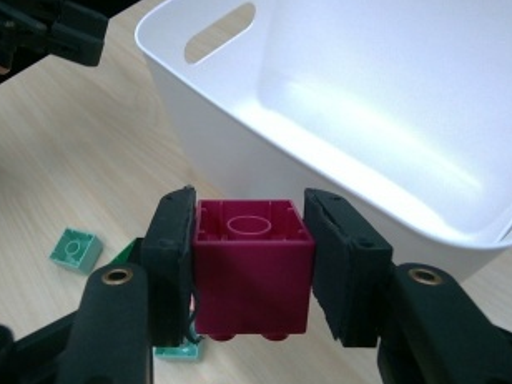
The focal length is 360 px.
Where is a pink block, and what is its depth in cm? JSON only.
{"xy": [251, 240], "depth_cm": 9.2}
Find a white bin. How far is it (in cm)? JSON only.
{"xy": [381, 97], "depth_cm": 33.5}
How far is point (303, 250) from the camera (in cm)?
8.9
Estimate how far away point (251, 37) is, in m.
0.34
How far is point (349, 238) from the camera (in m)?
0.07
